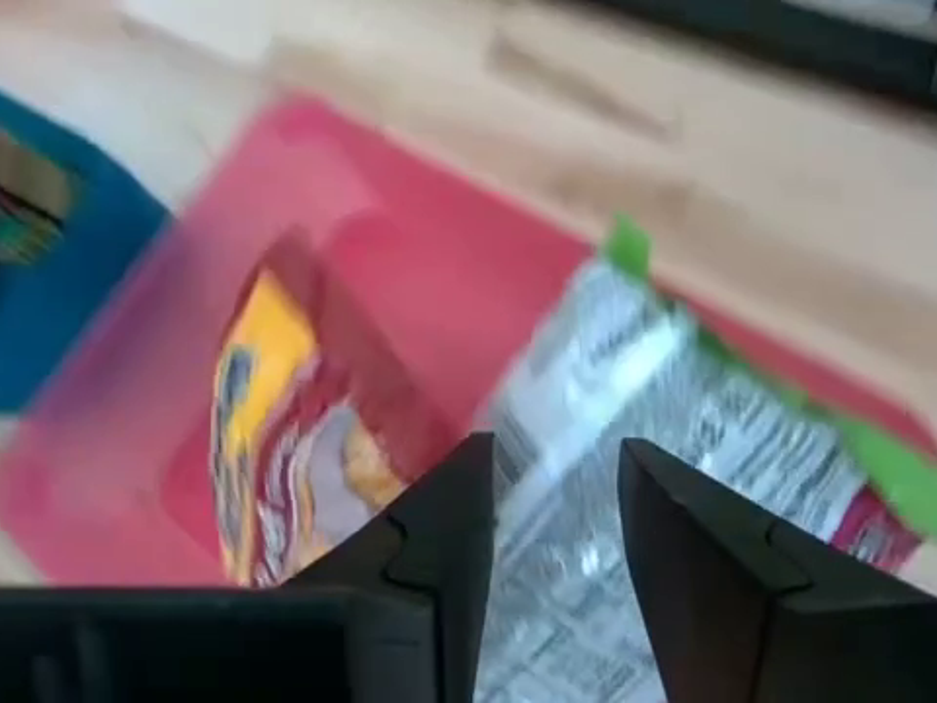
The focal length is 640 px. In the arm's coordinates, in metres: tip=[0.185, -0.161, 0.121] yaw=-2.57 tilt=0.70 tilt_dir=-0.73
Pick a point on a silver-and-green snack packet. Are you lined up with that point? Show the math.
Silver-and-green snack packet: at (658, 422)
Going straight down, the gripper lands at: (588, 491)
Gap right in the picture ≈ 0.018 m
Gap up in the picture ≈ 0.015 m
Picture right, in the arm's axes = (cos(yaw), sin(yaw)) = (cos(-2.57), sin(-2.57)) = (-0.841, -0.541)
Picture up, in the arm's axes = (-sin(yaw), cos(yaw)) = (0.541, -0.841)
Move = gap right · picture right + gap up · picture up = 0.018 · (-0.841, -0.541) + 0.015 · (0.541, -0.841) = (-0.007, -0.022) m
Target = tip + move = (0.185, -0.161) + (-0.007, -0.022) = (0.178, -0.183) m
Distance to move = √((-0.007)² + (-0.022)²) = 0.023 m
Lined up (within 0.02 m)? 0.023 ≥ 0.02, so no
